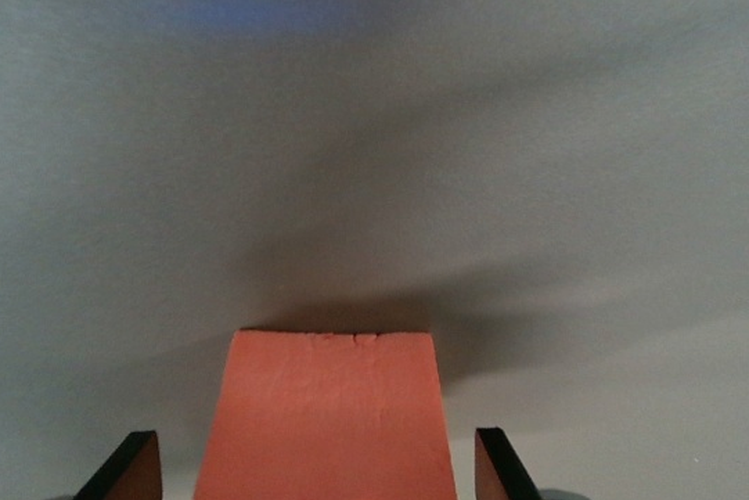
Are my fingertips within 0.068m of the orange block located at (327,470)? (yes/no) yes
